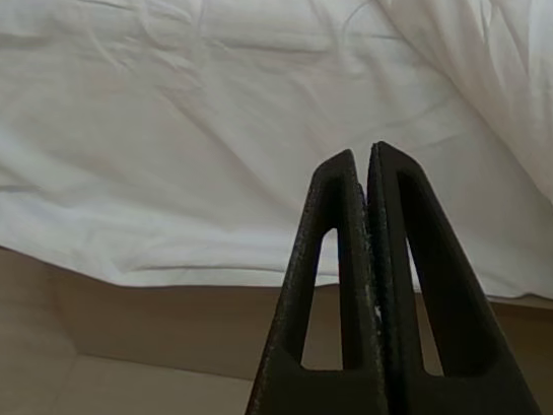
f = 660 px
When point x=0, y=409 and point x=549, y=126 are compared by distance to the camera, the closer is point x=549, y=126.
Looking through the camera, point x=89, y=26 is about fifty centimetres away.
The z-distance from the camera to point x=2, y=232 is sixty-one centimetres.
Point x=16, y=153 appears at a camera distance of fifty-nine centimetres.
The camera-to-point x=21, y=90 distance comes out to fifty-five centimetres.
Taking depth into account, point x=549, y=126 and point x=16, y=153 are forty-four centimetres apart.
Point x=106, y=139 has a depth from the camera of fifty-six centimetres.
